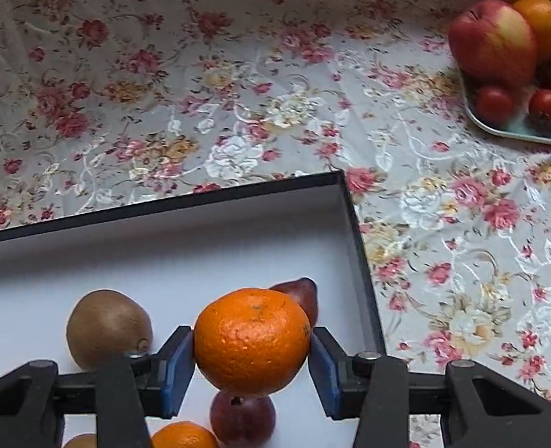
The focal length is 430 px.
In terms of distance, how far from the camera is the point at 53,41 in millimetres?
318

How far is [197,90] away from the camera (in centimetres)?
37.1

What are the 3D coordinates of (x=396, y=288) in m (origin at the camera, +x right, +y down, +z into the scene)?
(0.076, 0.040, 0.259)

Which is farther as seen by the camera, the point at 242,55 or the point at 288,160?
the point at 242,55

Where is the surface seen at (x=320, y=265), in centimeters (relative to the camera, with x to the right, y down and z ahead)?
(2.8, 2.6, 26.7)

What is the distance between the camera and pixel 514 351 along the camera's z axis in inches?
8.96

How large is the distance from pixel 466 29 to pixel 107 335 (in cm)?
33.4

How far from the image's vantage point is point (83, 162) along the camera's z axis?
34.6cm

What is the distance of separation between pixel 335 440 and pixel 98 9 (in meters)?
0.377

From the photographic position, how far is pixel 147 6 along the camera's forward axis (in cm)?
33.6

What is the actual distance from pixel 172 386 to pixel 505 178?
286 mm

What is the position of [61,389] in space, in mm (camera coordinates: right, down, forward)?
(-45, 35, 79)

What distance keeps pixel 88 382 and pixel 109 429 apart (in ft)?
0.085

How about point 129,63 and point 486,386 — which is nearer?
point 486,386

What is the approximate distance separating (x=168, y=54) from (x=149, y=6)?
5.0cm

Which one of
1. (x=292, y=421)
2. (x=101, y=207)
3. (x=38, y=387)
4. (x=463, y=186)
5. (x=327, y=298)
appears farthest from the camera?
(x=101, y=207)

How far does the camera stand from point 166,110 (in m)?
0.367

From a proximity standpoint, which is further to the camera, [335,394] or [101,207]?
[101,207]

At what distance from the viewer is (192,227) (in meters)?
0.280

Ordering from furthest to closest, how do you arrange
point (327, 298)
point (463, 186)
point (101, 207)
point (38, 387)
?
point (101, 207)
point (463, 186)
point (327, 298)
point (38, 387)

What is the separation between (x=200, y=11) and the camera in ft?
1.167

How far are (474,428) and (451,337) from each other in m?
0.195

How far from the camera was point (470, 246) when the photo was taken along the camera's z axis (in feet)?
0.872
